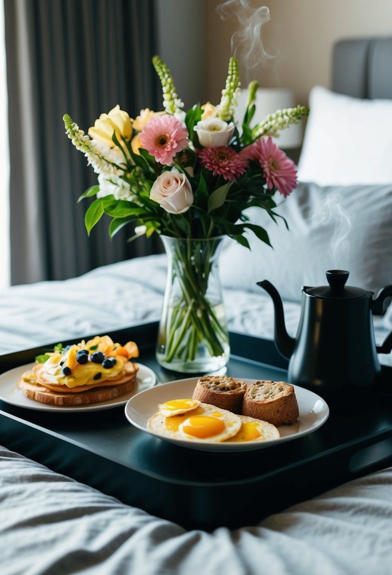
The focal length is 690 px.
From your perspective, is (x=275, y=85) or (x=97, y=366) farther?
(x=275, y=85)

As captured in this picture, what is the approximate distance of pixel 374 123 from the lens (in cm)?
254

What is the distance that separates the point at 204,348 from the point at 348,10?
93.1 inches

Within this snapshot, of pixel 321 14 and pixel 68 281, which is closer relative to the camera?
pixel 68 281

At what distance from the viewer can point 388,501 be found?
0.89 m

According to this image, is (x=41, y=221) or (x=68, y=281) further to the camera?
(x=41, y=221)

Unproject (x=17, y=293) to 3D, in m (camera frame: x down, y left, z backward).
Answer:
(0.02, 0.57, -2.24)

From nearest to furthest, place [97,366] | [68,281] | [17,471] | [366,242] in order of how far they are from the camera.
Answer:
[17,471]
[97,366]
[366,242]
[68,281]

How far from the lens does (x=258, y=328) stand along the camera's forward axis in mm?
1824

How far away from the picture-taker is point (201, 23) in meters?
3.98

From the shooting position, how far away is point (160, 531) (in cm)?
83

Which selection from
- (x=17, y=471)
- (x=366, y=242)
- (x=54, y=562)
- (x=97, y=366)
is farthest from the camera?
(x=366, y=242)

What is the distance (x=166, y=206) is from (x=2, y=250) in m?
2.28

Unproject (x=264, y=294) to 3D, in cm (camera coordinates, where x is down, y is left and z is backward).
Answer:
(2, -22, -217)

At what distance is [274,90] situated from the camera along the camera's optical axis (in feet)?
10.5

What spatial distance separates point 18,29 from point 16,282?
3.85 ft

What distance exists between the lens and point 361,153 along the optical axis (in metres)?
2.48

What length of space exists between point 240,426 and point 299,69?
111 inches

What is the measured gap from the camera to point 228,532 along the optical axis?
840mm

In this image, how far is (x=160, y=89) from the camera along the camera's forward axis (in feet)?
12.4

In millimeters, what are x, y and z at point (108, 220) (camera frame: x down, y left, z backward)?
(-355, 463, -3687)

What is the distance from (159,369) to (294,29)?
8.18 ft

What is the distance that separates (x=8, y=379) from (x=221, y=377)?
1.44 feet
